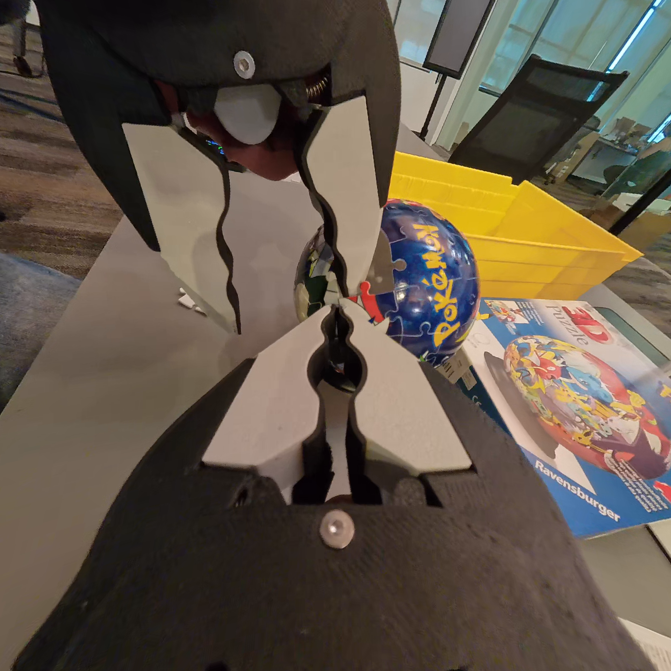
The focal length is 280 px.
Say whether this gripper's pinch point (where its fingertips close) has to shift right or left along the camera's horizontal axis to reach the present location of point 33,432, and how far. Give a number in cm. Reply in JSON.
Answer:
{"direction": "left", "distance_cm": 17.0}

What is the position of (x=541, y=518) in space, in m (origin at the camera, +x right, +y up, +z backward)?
(0.040, -0.036, -0.055)

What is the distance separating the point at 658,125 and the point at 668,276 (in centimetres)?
333.7

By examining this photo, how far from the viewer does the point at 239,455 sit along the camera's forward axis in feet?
0.215

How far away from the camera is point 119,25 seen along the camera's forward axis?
71mm

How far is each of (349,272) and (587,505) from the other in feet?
0.605

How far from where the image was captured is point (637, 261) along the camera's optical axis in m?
3.049

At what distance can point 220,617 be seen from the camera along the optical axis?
0.131 ft

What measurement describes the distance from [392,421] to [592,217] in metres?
4.471

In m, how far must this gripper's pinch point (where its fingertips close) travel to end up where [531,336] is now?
0.201

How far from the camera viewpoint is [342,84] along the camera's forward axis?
93 mm

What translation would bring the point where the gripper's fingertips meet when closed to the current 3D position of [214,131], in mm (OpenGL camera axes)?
(-51, 71, 34)

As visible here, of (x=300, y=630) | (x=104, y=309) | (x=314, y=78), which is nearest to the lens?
(x=300, y=630)

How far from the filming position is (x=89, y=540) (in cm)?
13.5

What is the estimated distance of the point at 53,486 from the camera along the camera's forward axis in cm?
14.5

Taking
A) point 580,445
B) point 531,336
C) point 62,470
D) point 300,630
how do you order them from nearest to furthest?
point 300,630, point 62,470, point 580,445, point 531,336

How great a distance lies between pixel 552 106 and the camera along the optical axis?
93.8 cm

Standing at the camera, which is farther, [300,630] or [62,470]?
[62,470]

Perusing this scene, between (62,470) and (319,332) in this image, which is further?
(62,470)

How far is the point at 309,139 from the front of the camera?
0.100 metres

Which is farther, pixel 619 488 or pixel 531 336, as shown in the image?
pixel 531 336

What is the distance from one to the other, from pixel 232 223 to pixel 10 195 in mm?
1758

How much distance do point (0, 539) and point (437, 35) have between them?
1.983 m

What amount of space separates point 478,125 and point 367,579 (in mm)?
1586

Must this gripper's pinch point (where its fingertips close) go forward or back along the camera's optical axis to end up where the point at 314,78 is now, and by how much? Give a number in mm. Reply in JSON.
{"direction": "back", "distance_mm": 58}

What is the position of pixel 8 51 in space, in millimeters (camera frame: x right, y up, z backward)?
(-2926, 2535, -2517)

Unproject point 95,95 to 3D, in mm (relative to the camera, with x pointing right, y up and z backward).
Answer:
(-67, 67, -79)
